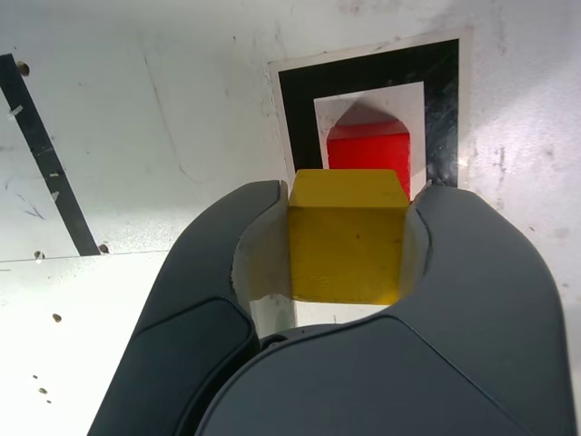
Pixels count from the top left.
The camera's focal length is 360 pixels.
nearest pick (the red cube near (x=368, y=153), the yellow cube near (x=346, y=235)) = yellow cube
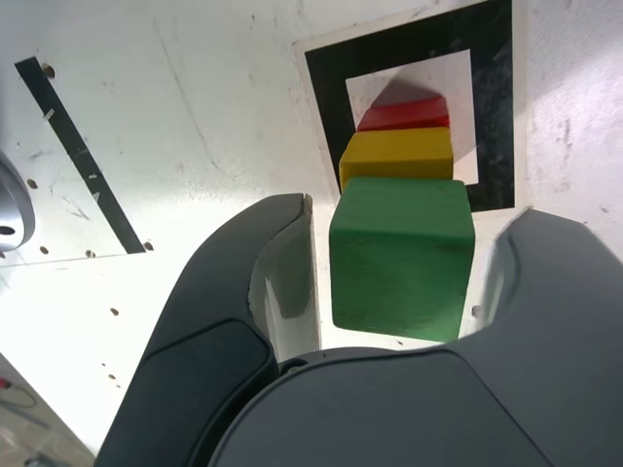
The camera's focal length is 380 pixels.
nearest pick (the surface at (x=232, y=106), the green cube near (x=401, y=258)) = green cube near (x=401, y=258)
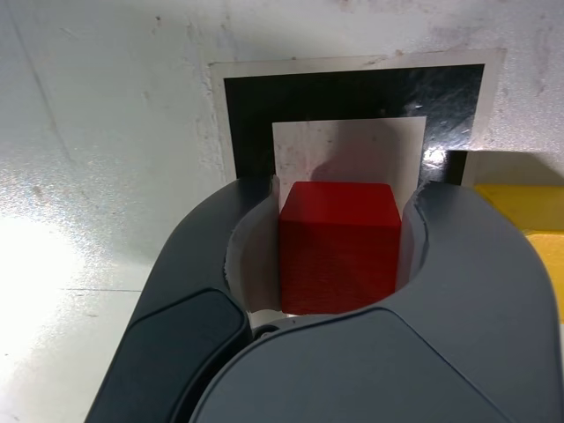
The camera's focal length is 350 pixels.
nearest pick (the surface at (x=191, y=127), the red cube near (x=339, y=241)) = red cube near (x=339, y=241)
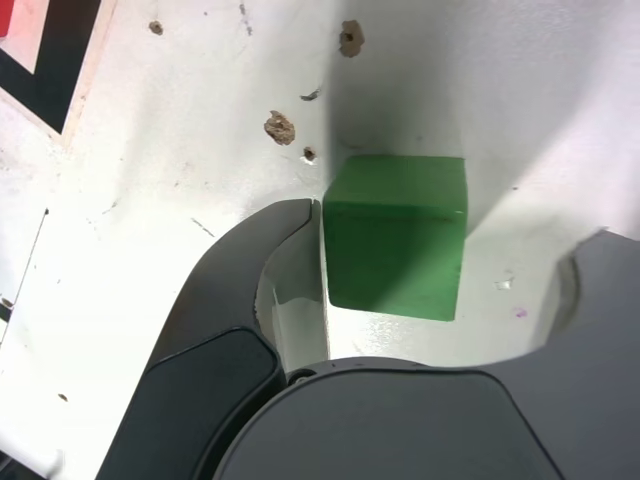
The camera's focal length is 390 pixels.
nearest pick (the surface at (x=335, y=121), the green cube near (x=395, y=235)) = green cube near (x=395, y=235)
